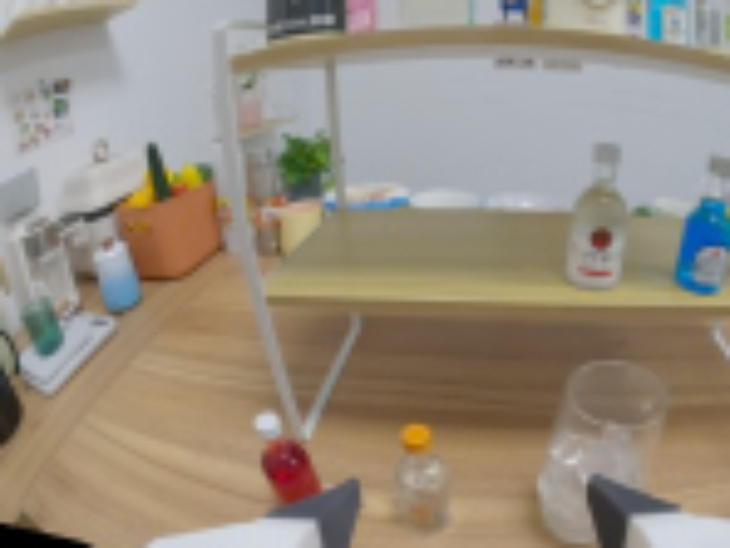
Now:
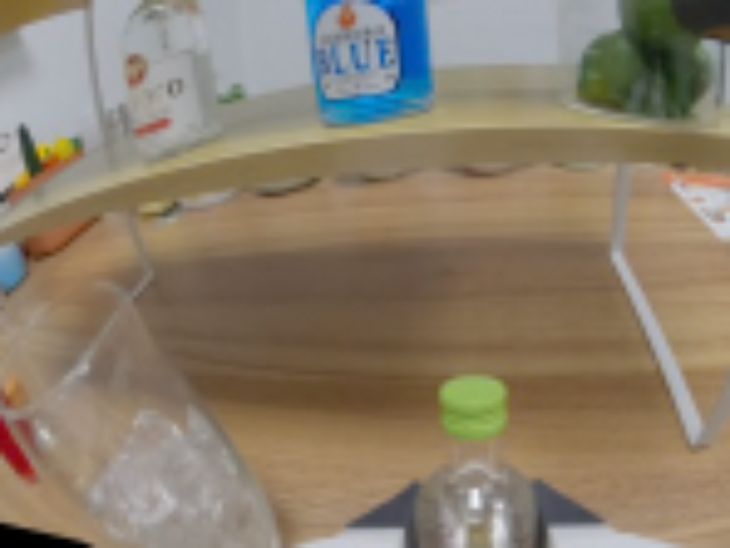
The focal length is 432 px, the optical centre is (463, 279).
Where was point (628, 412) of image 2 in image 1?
out of view
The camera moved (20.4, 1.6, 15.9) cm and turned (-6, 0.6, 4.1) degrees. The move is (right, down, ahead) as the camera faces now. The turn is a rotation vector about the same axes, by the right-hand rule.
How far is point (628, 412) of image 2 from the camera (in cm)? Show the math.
Same point in image 1: out of view, so can't triangulate
Estimated depth ≈ 21.7 cm
